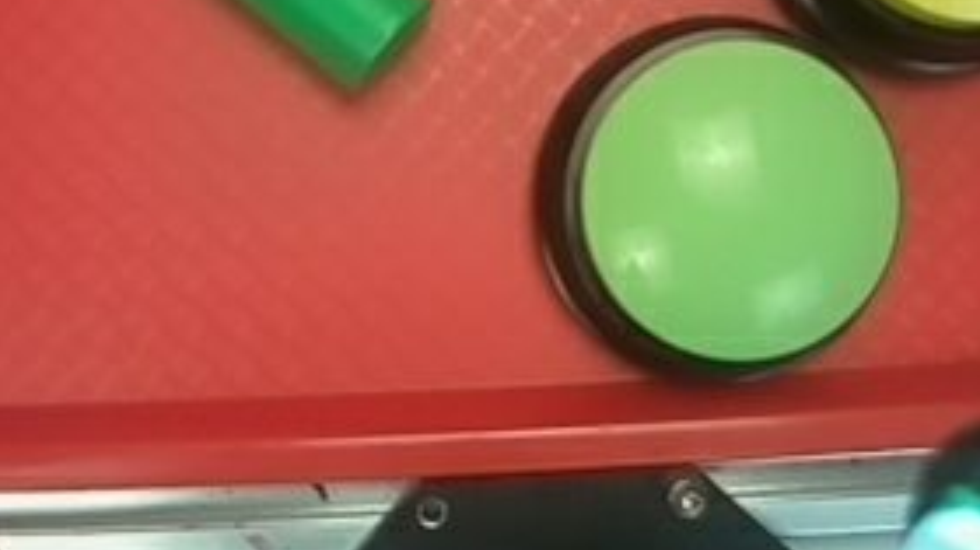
**Width of the green button @ (740, 176) greater than 6 inches?**
nope

